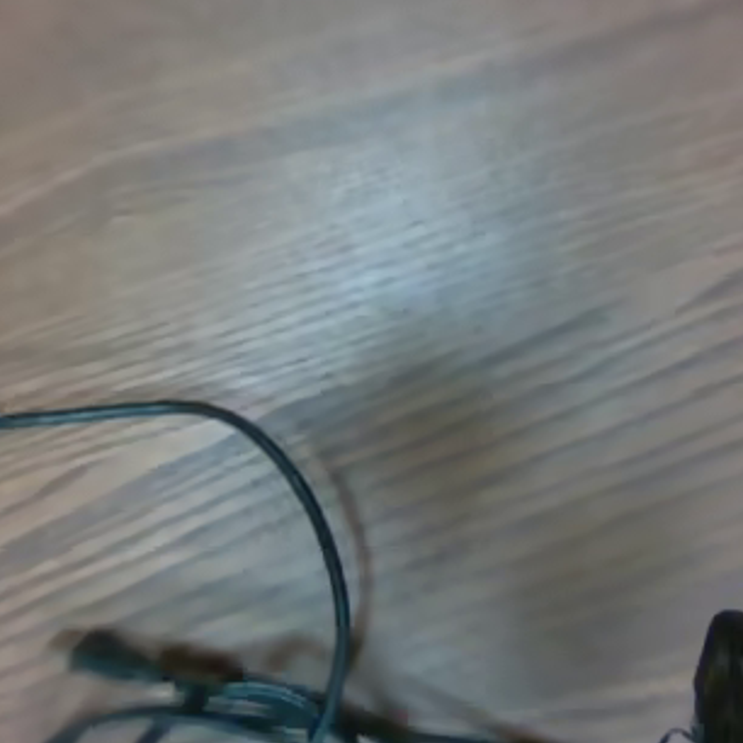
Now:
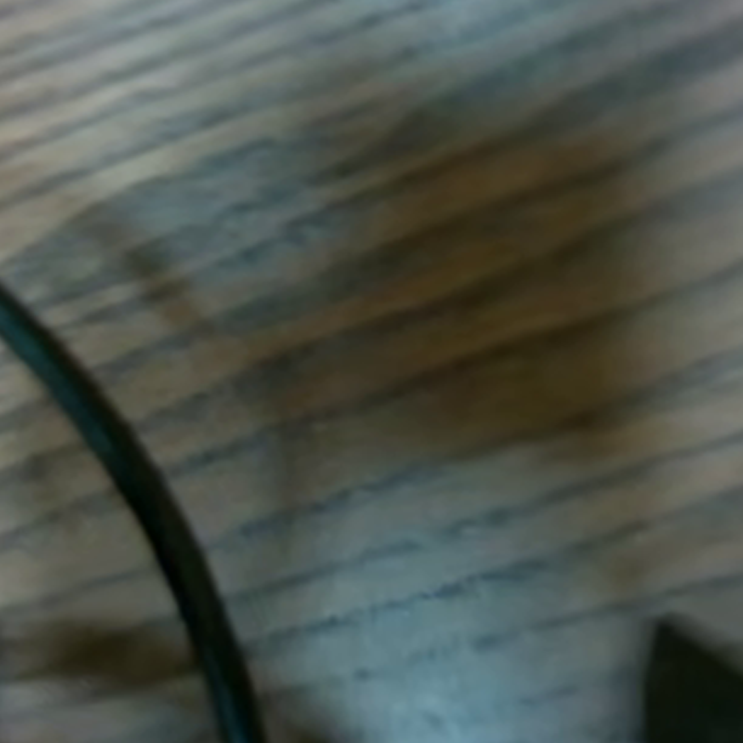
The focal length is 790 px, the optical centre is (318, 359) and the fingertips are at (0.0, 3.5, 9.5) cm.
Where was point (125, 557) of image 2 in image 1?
[284, 549]
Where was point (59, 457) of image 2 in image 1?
[257, 506]
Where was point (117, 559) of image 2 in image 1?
[279, 551]
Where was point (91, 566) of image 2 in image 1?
[267, 556]
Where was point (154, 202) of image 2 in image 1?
[305, 406]
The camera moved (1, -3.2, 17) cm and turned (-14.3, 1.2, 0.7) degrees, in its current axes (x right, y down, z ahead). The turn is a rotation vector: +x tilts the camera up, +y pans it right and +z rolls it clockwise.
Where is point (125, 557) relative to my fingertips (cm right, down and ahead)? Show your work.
Same point in image 1: (284, 549)
Lens distortion: small
Corrected for the turn = (284, 549) rotated by (14.3, -1.2, -0.7) degrees = (270, 349)
Shift in y = 349 - 557 = -208 px
Pixels from centre = 349 - 359 = -10 px
Depth = (focal length * move down - pixels from centre * move ahead) / shift = (790 * (-3.2) - (-10) * 17) / (-208) = (-2528 - (-170)) / (-208) = -2358 / (-208) = 11.3 cm
Right of the camera = (x - centre x) * depth / focal length = (125 - 318) * 11.3 / 790 = -2.8 cm
Down from the camera = (y - centre y) * depth / focal length = (557 - 359) * 11.3 / 790 = 2.8 cm
From the fingertips = (right, down, depth) - fingertips = (-2.8, 2.8, 11.3) - (0.0, 3.5, 9.5) = (-2.8, -0.7, 1.8) cm
Between the fingers? no
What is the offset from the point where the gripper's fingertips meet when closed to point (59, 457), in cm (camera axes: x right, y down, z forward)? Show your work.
Same point in image 1: (257, 506)
Lens distortion: small
Corrected for the turn = (257, 506) rotated by (14.3, -1.2, -0.7) degrees = (242, 308)
Shift in x = 242 - 59 = 183 px
Pixels from centre = 242 - 318 = -76 px
Depth = (focal length * move right - pixels from centre * move ahead) / shift = (790 * 1 - (-76) * 17) / 183 = (790 - (-1292)) / 183 = 2082 / 183 = 11.4 cm
Right of the camera = (x - centre x) * depth / focal length = (59 - 318) * 11.4 / 790 = -3.7 cm
Down from the camera = (y - centre y) * depth / focal length = (457 - 359) * 11.4 / 790 = 1.4 cm
From the fingertips = (right, down, depth) - fingertips = (-3.7, 1.4, 11.4) - (0.0, 3.5, 9.5) = (-3.7, -2.1, 1.9) cm
Between the fingers? no
